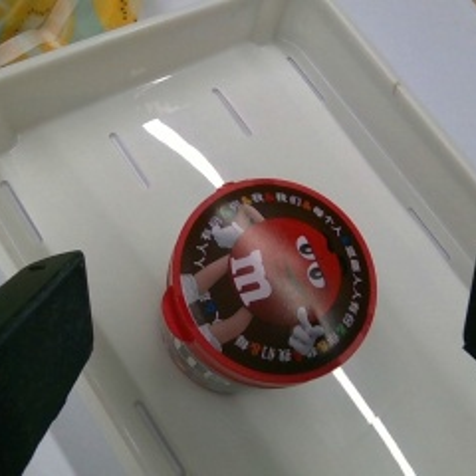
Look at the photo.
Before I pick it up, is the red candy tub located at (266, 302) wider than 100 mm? Nope.
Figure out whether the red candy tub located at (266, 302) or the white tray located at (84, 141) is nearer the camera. The red candy tub.
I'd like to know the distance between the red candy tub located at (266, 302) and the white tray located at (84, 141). 13.8 cm.
